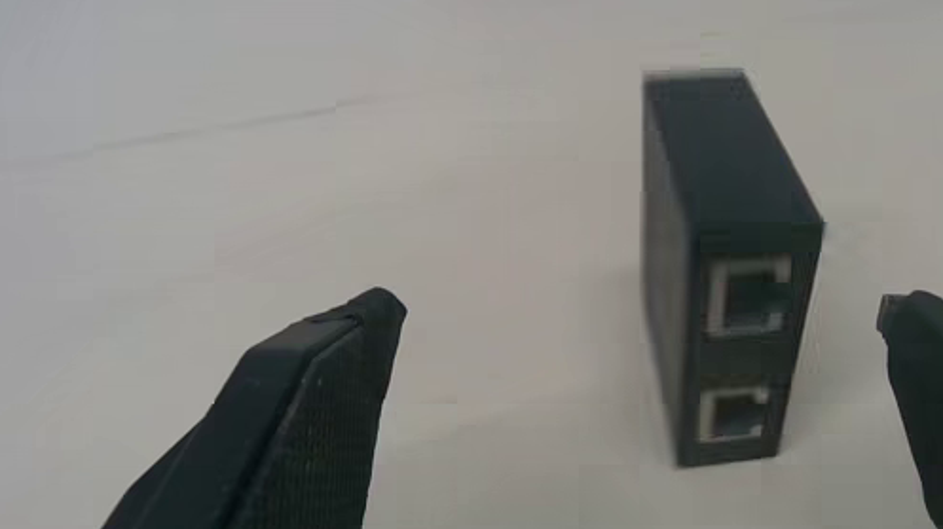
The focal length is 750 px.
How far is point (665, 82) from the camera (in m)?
0.14
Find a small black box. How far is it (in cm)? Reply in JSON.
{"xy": [733, 224], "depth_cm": 10.6}
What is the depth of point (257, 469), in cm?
6.3
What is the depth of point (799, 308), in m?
0.11
